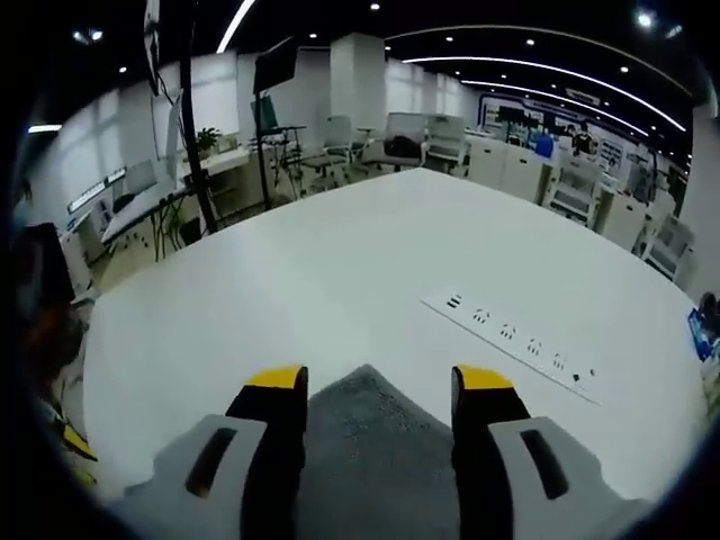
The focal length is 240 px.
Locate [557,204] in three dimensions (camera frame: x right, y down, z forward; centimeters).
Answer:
(173.6, -55.3, 168.9)

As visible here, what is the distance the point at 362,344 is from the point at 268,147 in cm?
203.7

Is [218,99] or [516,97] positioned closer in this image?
[218,99]

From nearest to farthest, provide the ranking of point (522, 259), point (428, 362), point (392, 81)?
1. point (428, 362)
2. point (522, 259)
3. point (392, 81)

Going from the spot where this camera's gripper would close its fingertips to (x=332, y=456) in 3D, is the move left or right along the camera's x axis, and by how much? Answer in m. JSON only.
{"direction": "left", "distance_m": 0.045}

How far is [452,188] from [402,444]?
0.702 meters

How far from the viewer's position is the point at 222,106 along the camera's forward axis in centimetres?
287.2

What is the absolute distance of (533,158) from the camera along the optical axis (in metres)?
1.764

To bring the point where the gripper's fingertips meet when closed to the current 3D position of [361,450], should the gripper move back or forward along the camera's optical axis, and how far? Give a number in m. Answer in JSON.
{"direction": "forward", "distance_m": 0.030}

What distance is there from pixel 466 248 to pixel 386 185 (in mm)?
382

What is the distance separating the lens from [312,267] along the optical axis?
0.371 meters

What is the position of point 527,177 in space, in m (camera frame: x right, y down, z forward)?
(1.498, -0.832, 1.845)

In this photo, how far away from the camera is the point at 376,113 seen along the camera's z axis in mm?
3756

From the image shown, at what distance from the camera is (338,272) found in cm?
35.8

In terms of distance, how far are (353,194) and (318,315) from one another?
0.438 meters

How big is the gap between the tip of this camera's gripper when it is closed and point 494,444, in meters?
0.084

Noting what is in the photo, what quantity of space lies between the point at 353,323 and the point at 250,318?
139mm

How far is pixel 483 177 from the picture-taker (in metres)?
2.215

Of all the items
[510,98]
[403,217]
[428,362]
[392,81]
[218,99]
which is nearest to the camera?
[428,362]

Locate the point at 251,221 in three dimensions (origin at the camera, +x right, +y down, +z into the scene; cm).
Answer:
(-29.4, -10.3, 52.4)

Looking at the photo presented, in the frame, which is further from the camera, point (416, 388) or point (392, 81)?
point (392, 81)

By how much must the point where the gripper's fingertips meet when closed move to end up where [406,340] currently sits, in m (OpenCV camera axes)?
(0.028, 0.032, 0.130)

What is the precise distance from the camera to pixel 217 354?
22.9 cm

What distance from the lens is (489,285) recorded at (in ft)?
1.082

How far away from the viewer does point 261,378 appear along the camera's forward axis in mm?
84

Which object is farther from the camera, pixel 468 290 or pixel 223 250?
pixel 223 250

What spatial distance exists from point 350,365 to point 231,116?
15.269 feet
